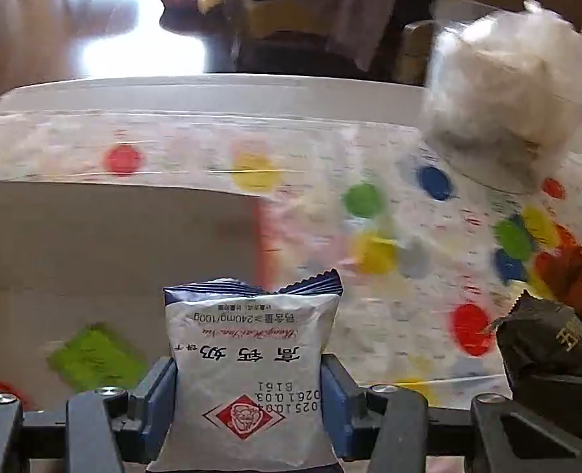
> The spot at pixel [230, 141] or the spot at pixel [487, 310]: which one is nearer the camera?
The spot at pixel [487, 310] sits closer.
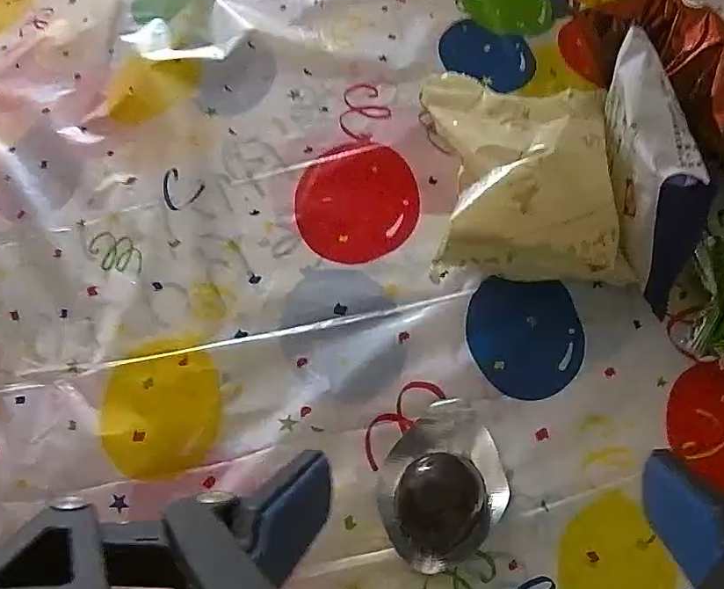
> The spot at pixel [319, 231] or the spot at pixel [629, 141]: which one is nearer the camera?
The spot at pixel [629, 141] sits closer.
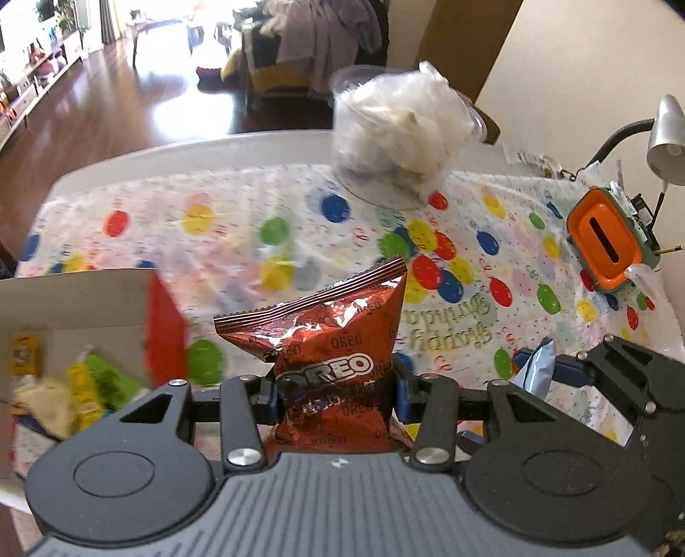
> The spot at pixel [230, 180] or the spot at pixel [552, 148]: which one is nearer the camera?
The spot at pixel [230, 180] sits closer.
